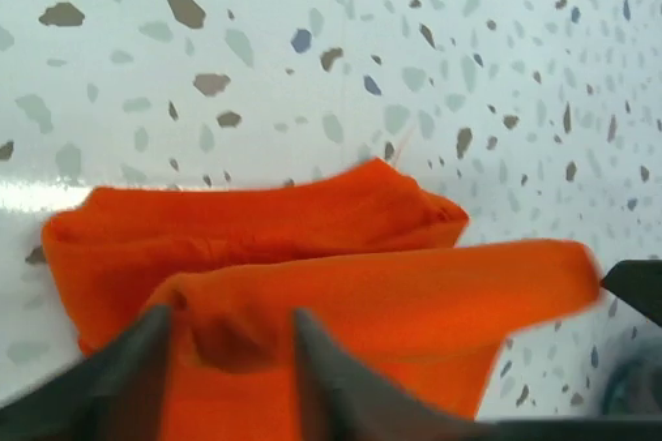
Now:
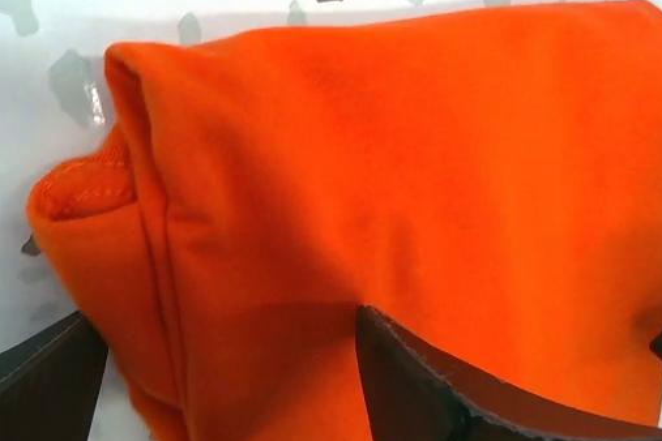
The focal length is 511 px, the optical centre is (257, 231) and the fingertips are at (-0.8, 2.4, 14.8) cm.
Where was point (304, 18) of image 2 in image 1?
[212, 138]
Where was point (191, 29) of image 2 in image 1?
[142, 137]
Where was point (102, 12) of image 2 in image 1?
[90, 123]
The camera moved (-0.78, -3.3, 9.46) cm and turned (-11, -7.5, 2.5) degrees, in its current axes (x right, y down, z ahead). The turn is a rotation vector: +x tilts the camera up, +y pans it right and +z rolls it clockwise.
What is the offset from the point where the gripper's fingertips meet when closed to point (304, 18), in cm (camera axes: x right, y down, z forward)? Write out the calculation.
In image 1: (212, 138)
Lens distortion: small
Without the rotation = (212, 138) rotated by (11, 7.5, -2.5) degrees = (272, 33)
Shift in x = 272 − 304 = -32 px
Pixels from centre = 272 − 257 = 15 px
Depth = (focal length × move right − pixels from centre × move ahead) / shift = (511 × (-0.78) − 15 × 9.46) / (-32) = (-398.58 − 141.9) / (-32) = -540.48 / (-32) = 16.9 cm
Right of the camera = (x − centre x) × depth / focal length = (304 − 257) × 16.9 / 511 = 1.6 cm
Down from the camera = (y − centre y) × depth / focal length = (18 − 231) × 16.9 / 511 = -7.0 cm
From the fingertips = (right, down, depth) − fingertips = (1.6, -7.0, 16.9) − (-0.8, 2.4, 14.8) = (2.4, -9.4, 2.1) cm
Between the fingers? no
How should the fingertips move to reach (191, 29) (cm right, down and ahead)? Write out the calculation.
In image 1: (142, 137)
Lens distortion: small
Without the rotation = (142, 137) rotated by (11, 7.5, -2.5) degrees = (200, 38)
Shift in x = 200 − 191 = 9 px, too small to triangulate
Depth ≈ 14.7 cm
Right of the camera = (x − centre x) × depth / focal length = (191 − 257) × 14.7 / 511 = -1.9 cm
Down from the camera = (y − centre y) × depth / focal length = (29 − 231) × 14.7 / 511 = -5.8 cm
From the fingertips = (right, down, depth) − fingertips = (-1.9, -5.8, 14.7) − (-0.8, 2.4, 14.8) = (-1.1, -8.2, -0.1) cm
Between the fingers? no
